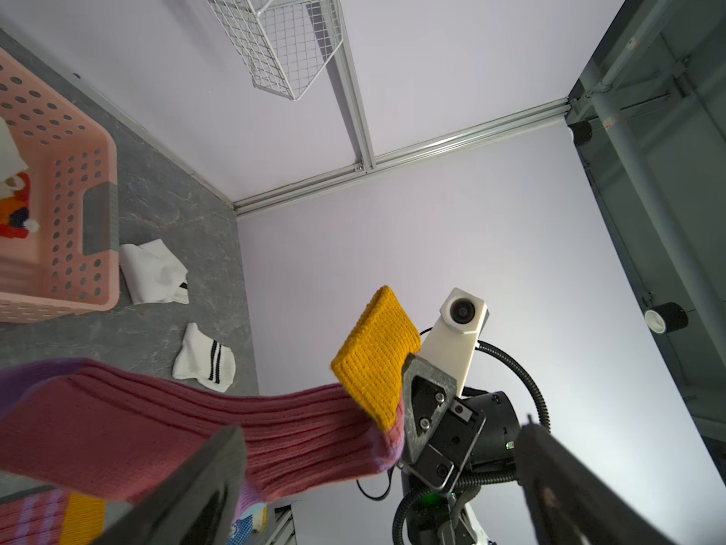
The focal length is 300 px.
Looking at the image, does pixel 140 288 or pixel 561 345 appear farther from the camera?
pixel 561 345

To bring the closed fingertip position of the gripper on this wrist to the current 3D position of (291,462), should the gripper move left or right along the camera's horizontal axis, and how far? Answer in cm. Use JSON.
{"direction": "left", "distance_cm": 3.9}

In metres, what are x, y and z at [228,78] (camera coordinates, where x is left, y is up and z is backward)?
(0.235, 0.319, -0.542)

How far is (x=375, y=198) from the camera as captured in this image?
83.6 cm

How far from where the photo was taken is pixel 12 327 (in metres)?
0.312

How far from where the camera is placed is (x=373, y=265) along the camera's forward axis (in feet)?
2.614

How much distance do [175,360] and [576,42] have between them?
3.165 ft

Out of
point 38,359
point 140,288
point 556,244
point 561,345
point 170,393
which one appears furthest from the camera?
point 556,244

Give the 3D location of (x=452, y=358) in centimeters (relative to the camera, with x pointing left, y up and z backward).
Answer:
(-6.4, -5.7, -21.5)

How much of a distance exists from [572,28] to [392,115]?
38.7cm

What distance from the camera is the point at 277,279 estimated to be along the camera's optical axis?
2.643 ft

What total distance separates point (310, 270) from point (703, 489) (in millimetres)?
955

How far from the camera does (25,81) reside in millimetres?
302

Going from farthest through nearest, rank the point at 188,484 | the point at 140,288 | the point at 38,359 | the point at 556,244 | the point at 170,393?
1. the point at 556,244
2. the point at 140,288
3. the point at 38,359
4. the point at 170,393
5. the point at 188,484

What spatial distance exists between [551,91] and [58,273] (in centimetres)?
99.9

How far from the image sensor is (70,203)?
35.8cm

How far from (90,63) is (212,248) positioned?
0.337 m

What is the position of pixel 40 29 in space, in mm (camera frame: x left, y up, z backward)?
(423, 299, -412)

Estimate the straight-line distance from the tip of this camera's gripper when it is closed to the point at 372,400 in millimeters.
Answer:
48

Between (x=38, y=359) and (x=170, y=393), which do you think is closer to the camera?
(x=170, y=393)

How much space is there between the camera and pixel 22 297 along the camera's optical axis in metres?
0.254

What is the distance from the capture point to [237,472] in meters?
0.094

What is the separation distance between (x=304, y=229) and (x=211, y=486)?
0.781 meters

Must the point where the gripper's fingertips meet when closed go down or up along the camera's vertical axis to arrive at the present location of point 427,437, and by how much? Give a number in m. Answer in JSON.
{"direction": "down", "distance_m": 0.049}

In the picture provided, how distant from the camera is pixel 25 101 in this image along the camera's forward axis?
31.7 centimetres

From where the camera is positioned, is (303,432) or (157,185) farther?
(157,185)

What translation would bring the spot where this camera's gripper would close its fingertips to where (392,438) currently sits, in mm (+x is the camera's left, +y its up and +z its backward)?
(-11, -27, -54)
